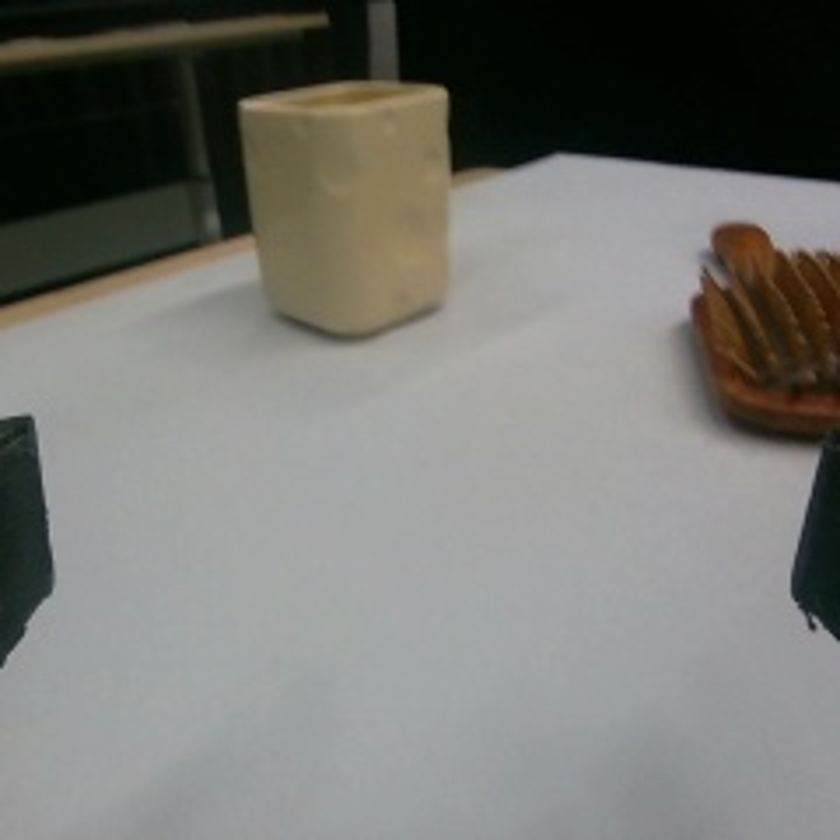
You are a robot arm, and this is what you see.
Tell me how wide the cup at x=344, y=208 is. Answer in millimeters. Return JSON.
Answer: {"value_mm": 101}
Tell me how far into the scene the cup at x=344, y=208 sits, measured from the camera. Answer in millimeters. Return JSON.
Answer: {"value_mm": 351}
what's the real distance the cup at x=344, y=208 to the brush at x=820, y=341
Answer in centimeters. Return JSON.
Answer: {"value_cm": 20.3}
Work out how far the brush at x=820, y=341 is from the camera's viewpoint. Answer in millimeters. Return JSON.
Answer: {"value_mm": 284}
